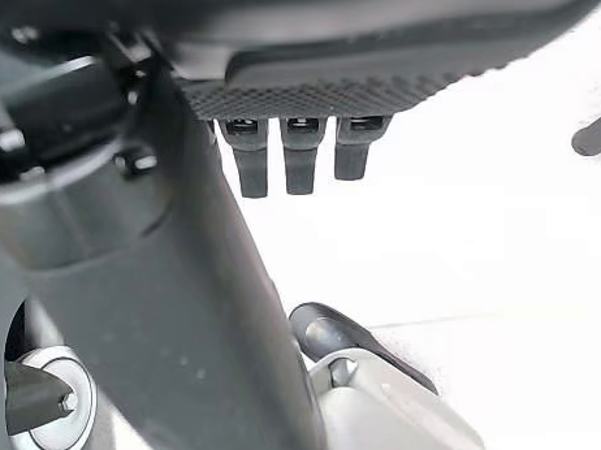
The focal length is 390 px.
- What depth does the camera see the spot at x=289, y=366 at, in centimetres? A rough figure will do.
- 9 centimetres.
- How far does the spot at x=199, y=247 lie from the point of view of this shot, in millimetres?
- It's about 69 millimetres away.
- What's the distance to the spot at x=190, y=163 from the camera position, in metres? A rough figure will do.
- Approximately 0.07 metres.
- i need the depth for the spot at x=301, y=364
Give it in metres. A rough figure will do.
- The camera is 0.10 metres from the spot at x=301, y=364.
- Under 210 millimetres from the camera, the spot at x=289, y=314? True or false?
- false
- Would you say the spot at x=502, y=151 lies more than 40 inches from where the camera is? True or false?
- false
